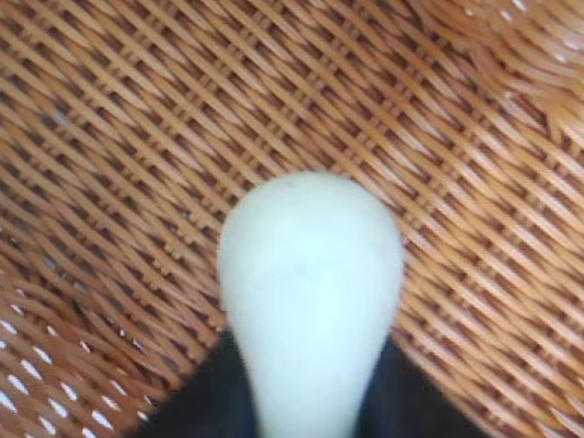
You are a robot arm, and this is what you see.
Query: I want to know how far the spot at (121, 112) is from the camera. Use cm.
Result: 15.4
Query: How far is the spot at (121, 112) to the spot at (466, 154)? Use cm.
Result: 8.3
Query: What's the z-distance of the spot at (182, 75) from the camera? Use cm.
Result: 15.3
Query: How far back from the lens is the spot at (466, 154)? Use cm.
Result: 15.5
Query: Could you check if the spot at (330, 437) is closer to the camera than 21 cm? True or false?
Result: true
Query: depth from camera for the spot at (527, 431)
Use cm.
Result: 16.2
